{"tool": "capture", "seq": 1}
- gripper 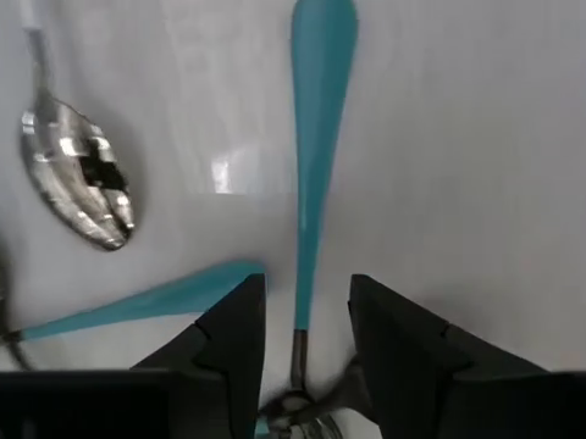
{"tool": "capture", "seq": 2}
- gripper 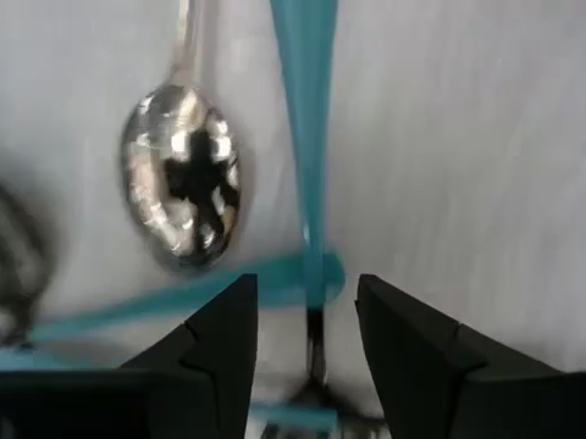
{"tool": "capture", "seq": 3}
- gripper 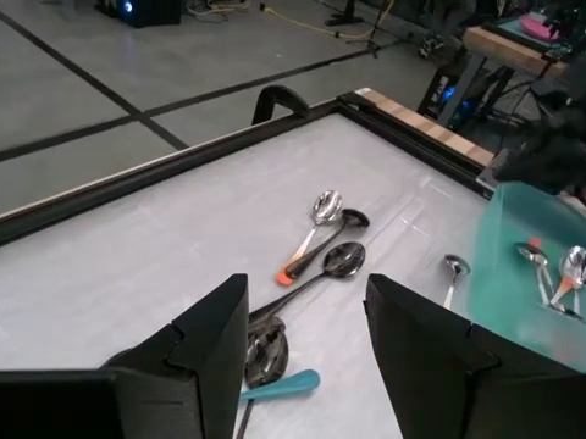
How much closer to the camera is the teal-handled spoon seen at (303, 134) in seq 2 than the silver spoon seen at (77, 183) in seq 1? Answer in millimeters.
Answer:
27mm
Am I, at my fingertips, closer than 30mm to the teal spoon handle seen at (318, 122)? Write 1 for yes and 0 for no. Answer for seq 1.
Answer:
0
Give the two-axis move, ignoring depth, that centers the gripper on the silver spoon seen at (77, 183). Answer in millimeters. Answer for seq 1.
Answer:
78mm left and 22mm up
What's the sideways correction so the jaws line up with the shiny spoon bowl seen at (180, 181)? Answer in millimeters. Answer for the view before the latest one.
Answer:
36mm left
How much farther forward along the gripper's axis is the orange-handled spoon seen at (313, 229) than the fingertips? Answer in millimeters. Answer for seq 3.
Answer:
362mm
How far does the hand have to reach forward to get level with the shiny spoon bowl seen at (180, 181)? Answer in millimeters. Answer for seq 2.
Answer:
12mm
